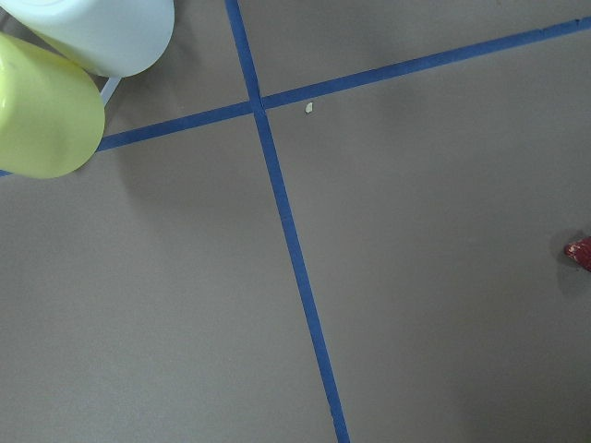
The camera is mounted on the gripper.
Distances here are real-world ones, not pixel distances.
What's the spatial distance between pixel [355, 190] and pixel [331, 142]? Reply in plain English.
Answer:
Close to 1.6in.
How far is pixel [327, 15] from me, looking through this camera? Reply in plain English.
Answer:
Looks like 13.0in.
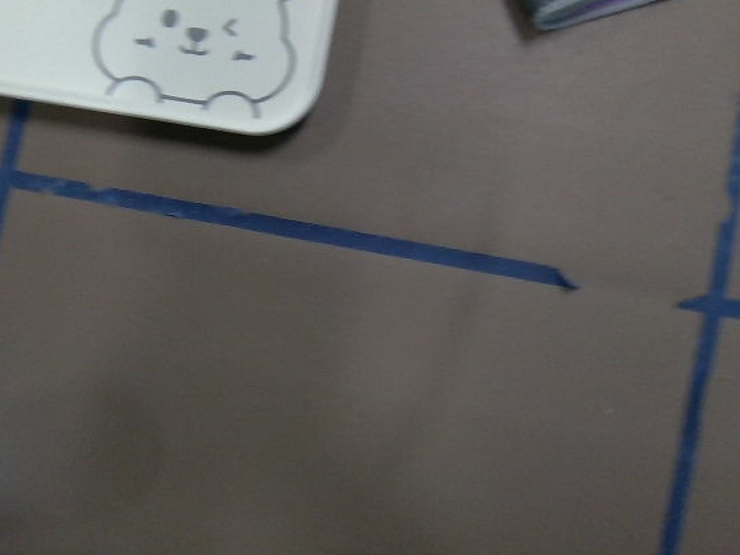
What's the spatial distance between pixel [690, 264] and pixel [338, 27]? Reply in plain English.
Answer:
Close to 9.1in.
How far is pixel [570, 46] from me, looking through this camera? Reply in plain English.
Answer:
Looks like 13.2in.
